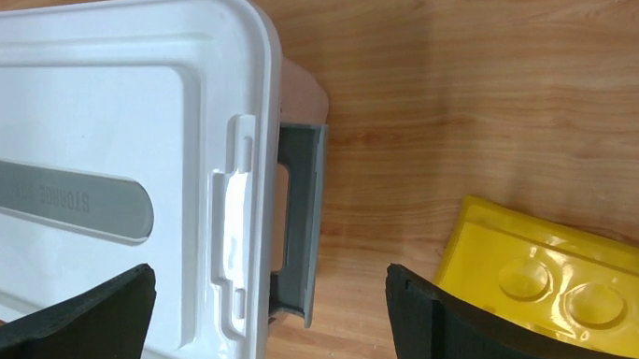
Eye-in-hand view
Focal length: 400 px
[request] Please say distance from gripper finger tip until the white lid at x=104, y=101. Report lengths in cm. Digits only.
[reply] 13.5
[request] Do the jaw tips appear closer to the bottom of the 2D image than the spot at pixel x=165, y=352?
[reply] no
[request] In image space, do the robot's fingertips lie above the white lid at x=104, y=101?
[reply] no
